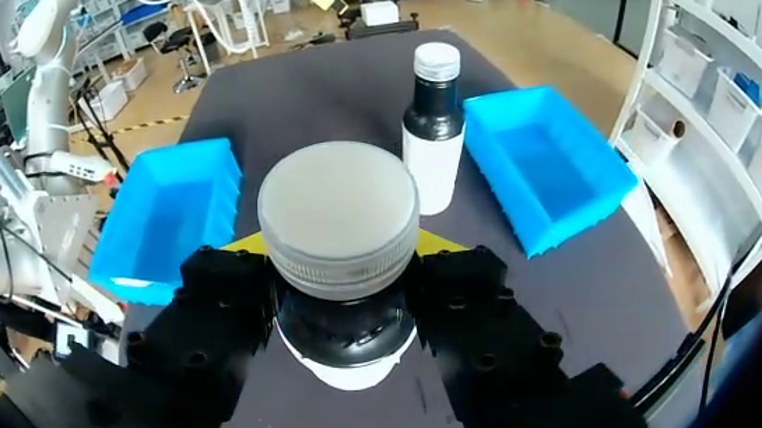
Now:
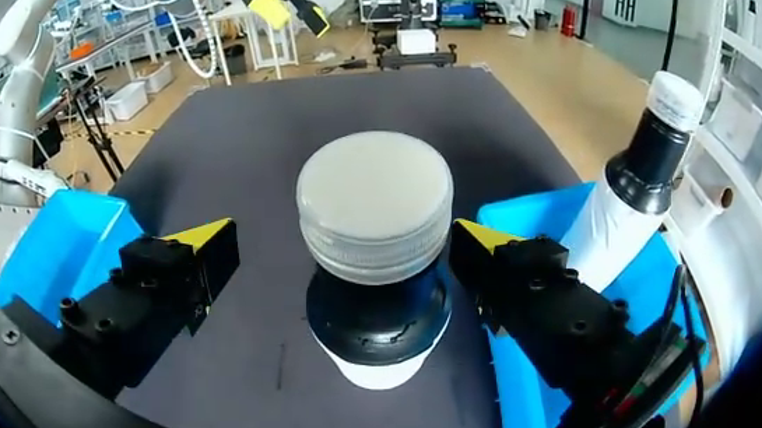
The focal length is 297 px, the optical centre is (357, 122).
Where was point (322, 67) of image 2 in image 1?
[293, 45]
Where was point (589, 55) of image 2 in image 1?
[546, 14]
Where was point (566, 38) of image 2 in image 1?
[523, 0]
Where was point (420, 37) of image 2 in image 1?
[383, 8]
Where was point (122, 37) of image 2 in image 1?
[95, 39]
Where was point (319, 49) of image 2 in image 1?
[287, 29]
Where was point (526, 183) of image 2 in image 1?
hidden
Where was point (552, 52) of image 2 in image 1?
[510, 14]
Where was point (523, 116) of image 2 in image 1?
[483, 61]
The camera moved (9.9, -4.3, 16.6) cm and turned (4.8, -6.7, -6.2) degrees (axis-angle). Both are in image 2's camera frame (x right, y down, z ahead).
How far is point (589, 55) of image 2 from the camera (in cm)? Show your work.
Same point in image 1: (546, 14)
Lens distortion: too large to triangulate
Estimated depth: about 270.0 cm
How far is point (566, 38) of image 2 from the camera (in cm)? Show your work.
Same point in image 1: (523, 0)
Lens distortion: too large to triangulate
Estimated depth: about 319.9 cm
